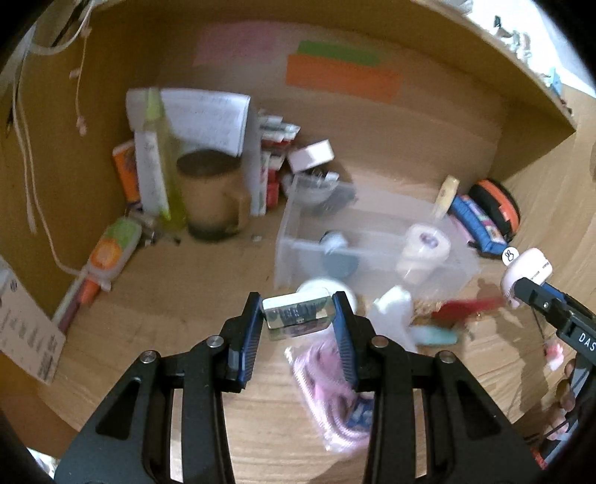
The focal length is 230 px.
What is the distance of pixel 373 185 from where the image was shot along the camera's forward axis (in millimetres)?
466

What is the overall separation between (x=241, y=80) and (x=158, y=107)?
0.600 feet

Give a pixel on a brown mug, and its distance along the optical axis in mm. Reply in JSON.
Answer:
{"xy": [210, 197], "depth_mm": 262}

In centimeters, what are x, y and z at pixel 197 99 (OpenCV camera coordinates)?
(-11.7, -16.3, 20.8)

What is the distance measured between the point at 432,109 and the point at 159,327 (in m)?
0.57

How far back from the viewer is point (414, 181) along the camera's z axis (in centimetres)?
45.6

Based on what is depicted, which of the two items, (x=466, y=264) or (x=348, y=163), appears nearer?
(x=466, y=264)

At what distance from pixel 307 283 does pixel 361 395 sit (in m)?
0.13

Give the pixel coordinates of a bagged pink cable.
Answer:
[327, 387]

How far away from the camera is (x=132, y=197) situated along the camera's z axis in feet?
1.01

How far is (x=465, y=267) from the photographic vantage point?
222 mm

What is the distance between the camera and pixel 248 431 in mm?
139

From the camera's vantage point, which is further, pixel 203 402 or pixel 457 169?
pixel 457 169

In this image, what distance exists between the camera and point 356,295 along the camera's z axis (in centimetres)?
27.1

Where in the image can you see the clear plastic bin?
(294, 238)

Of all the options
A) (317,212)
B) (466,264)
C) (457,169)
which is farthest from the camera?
(457,169)

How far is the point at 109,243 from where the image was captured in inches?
9.33

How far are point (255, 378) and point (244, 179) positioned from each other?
0.899 feet

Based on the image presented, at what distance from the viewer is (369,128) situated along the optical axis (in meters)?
0.39

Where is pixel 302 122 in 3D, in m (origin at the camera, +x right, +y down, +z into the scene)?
(0.006, -0.221, 0.384)
